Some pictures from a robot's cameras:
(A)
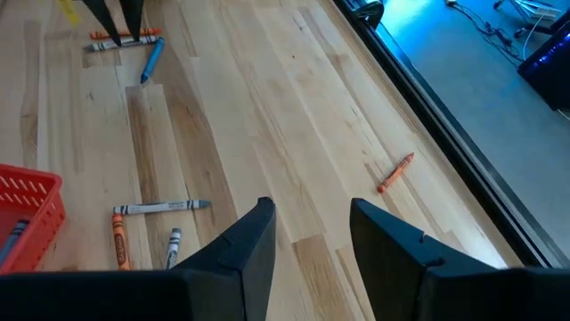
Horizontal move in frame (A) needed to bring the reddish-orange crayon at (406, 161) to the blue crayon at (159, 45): left.
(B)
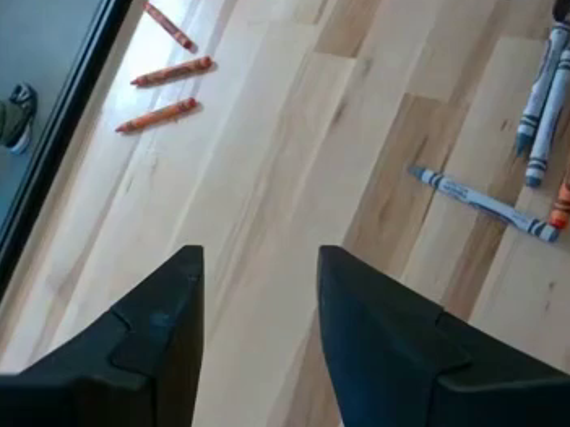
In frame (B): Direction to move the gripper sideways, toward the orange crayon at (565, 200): right.
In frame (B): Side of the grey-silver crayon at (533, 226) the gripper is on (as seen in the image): left
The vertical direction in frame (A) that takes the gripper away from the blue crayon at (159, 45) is down.
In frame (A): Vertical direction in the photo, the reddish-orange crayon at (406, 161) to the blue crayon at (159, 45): up.
